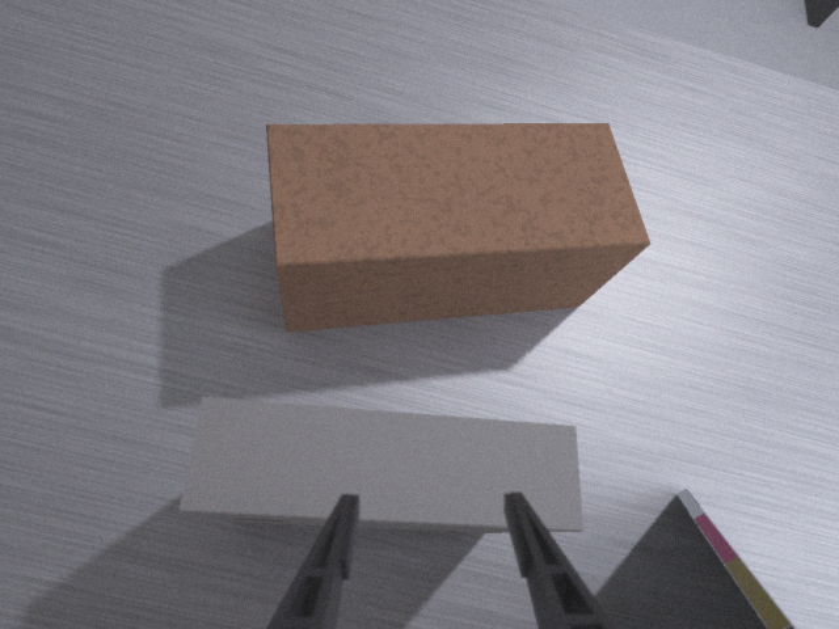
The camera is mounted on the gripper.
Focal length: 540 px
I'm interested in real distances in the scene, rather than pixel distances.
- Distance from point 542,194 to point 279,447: 16.0 centimeters
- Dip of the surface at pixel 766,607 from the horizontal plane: 90°
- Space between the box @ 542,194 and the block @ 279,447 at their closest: 5.9 centimeters
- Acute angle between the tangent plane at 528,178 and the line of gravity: 90°
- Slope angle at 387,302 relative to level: 90°
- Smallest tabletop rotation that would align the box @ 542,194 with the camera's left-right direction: 9°
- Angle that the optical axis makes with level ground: 66°
